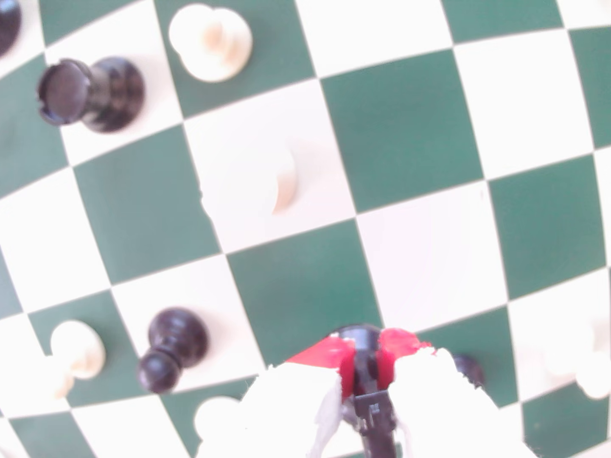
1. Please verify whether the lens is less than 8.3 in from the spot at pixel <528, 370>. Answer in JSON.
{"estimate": true}
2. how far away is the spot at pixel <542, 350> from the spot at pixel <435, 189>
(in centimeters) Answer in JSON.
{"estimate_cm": 6.4}
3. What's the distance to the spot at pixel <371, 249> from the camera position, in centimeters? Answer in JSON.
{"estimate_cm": 14.1}
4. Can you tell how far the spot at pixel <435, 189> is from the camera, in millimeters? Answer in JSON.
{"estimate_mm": 137}
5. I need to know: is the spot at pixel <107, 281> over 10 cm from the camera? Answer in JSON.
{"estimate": true}
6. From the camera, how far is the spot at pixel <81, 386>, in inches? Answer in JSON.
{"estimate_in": 6.0}
